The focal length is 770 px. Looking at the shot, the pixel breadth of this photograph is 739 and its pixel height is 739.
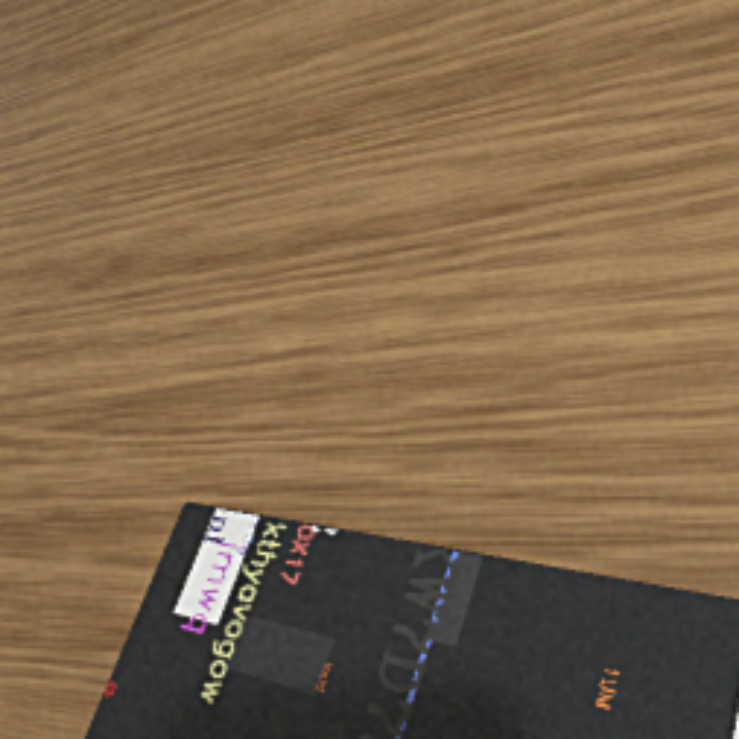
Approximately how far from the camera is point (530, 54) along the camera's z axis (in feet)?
1.122

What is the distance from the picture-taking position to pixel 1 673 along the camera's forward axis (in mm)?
282

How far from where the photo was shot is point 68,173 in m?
0.460

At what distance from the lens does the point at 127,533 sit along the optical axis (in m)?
0.294

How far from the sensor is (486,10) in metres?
0.371

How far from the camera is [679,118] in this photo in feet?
0.942

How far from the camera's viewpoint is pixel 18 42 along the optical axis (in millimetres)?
582

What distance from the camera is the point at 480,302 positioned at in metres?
0.280

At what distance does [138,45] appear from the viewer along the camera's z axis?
19.75 inches
